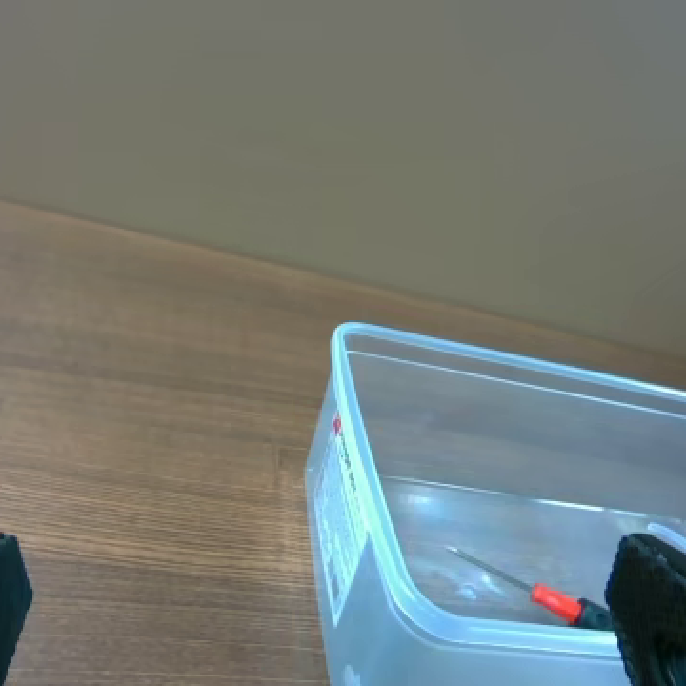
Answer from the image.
**If only the right half of the picture were blacked out, would the container at column 494, row 454 be mostly blacked out too? Return JSON.**
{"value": "yes"}

**To slide the container at column 494, row 454 toward the centre of the photo, which side of it should I push, left or right? Return JSON.**
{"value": "right"}

